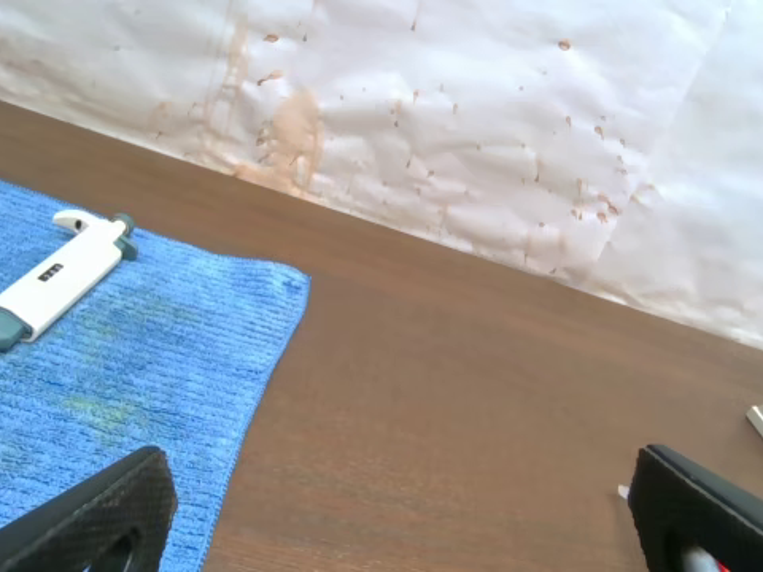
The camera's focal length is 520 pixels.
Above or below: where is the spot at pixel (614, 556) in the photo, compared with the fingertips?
Below.
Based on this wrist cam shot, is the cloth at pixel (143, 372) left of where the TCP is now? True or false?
True.
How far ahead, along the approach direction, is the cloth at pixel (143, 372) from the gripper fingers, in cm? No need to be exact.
17cm.
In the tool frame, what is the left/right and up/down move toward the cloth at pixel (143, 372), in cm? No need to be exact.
16cm to the left, 11cm down.
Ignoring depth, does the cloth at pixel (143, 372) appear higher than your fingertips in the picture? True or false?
True.
